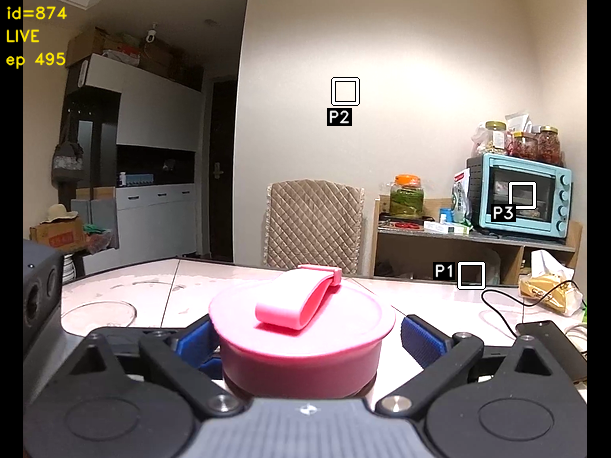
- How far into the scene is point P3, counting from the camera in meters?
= 0.96
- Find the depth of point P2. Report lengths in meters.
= 1.34
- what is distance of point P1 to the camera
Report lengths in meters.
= 1.21
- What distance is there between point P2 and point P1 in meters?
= 1.07
